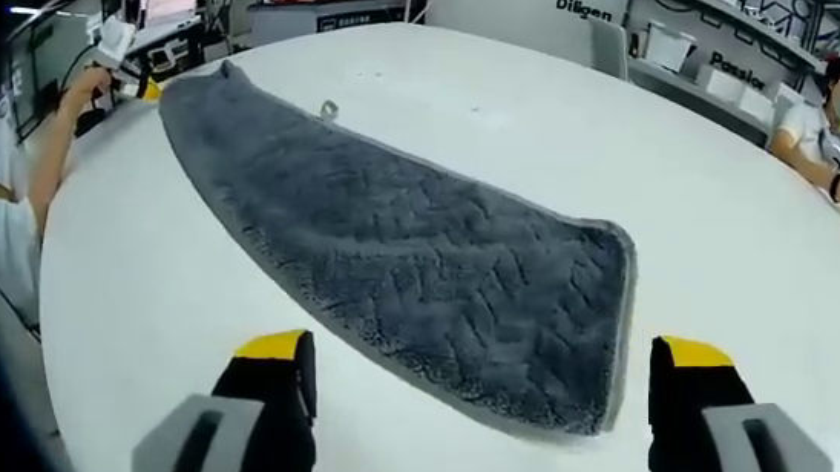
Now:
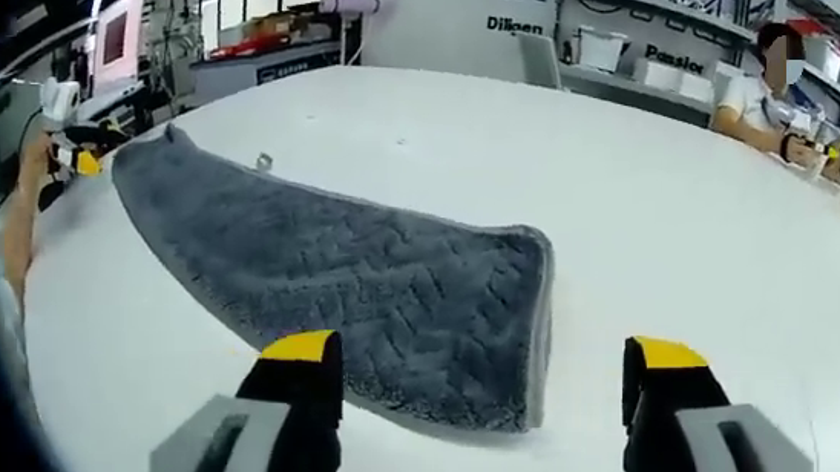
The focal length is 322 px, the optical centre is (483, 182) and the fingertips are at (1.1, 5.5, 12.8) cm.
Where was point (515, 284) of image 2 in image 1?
[597, 281]
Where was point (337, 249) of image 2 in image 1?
[414, 216]
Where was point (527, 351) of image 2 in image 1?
[612, 354]
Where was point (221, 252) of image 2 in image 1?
[281, 203]
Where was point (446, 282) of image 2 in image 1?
[530, 270]
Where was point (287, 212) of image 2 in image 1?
[355, 167]
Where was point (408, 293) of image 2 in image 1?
[491, 276]
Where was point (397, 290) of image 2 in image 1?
[480, 271]
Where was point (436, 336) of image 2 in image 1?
[518, 326]
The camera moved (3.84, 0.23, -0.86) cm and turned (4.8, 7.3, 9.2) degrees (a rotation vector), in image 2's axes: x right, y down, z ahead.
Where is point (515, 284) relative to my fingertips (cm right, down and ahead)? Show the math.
In image 1: (597, 281)
Lens distortion: too large to triangulate
Estimated depth ≈ 19.4 cm
Right of the camera ≈ 2.0 cm
Down from the camera ≈ 6.4 cm
Offset = (right, down, depth) − fingertips = (2.0, 6.4, 19.4) − (1.1, 5.5, 12.8) = (0.9, 0.9, 6.6) cm
If I closed now, would that point be between the fingertips? no
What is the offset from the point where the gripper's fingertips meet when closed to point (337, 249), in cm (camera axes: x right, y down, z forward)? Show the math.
In image 1: (414, 216)
Lens distortion: too large to triangulate
Estimated depth ≈ 22.1 cm
Right of the camera ≈ -11.0 cm
Down from the camera ≈ 5.0 cm
Offset = (right, down, depth) − fingertips = (-11.0, 5.0, 22.1) − (1.1, 5.5, 12.8) = (-12.1, -0.5, 9.3) cm
If I closed now, would that point be between the fingertips? no
